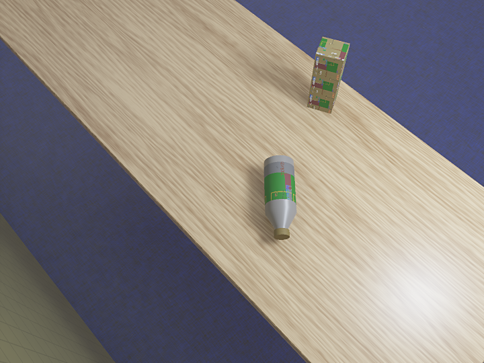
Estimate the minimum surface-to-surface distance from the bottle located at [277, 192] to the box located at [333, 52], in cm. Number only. 16.4
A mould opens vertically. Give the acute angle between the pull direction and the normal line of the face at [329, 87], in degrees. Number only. 90
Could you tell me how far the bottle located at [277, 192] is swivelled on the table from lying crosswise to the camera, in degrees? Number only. 90
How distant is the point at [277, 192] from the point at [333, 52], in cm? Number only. 29.1
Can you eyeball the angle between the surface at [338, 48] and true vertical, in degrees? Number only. 90
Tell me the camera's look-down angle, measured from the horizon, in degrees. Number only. 63
